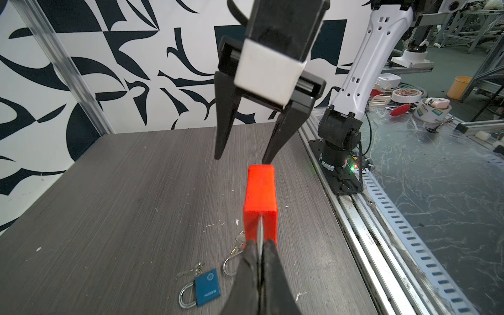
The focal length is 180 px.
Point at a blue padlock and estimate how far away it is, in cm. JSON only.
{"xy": [205, 282], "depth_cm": 28.3}
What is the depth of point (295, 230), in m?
0.36
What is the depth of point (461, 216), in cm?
36.3
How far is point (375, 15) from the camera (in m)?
0.34
